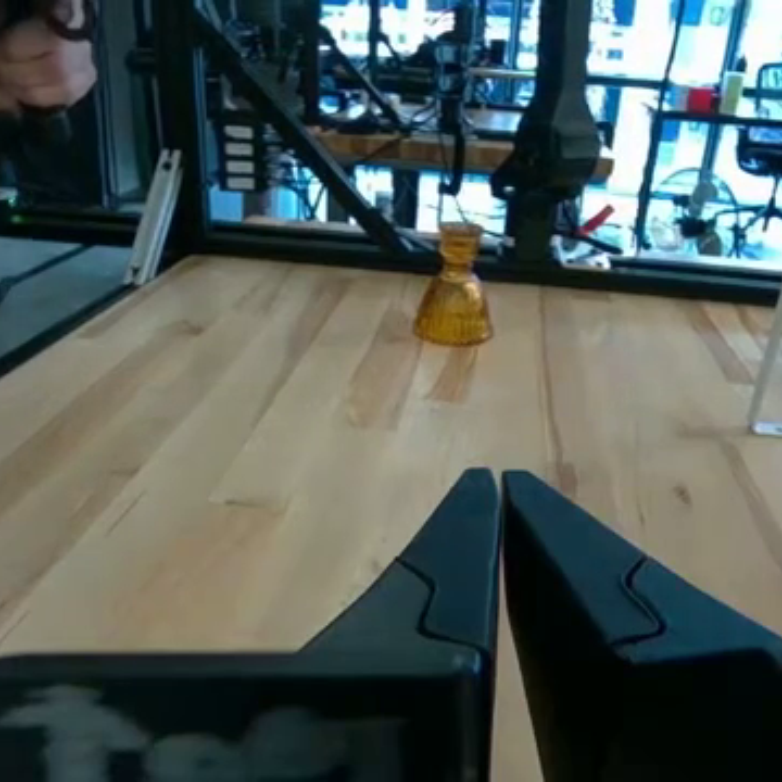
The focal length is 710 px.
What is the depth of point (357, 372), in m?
0.524
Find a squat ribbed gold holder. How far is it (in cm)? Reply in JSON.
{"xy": [452, 316], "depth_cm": 58.3}
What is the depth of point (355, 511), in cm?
37.3
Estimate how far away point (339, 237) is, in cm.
77.5
